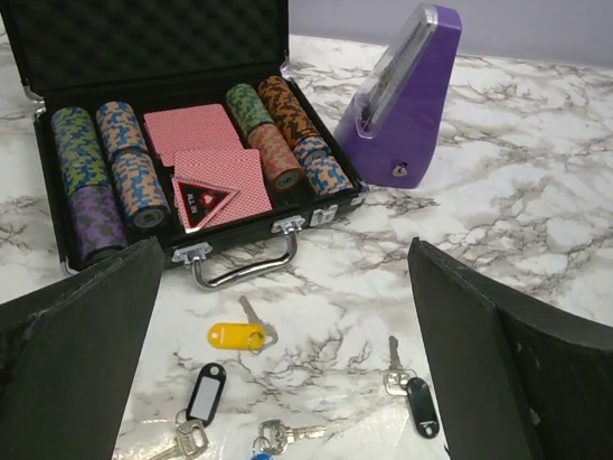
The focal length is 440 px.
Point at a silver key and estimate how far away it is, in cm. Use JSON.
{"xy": [281, 437], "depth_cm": 34.0}
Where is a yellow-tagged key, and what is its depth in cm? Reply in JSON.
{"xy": [226, 336], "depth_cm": 37.6}
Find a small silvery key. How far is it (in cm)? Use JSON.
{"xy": [271, 334], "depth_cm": 38.9}
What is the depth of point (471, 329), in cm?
9.7
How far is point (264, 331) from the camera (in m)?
0.388
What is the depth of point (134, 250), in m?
0.132
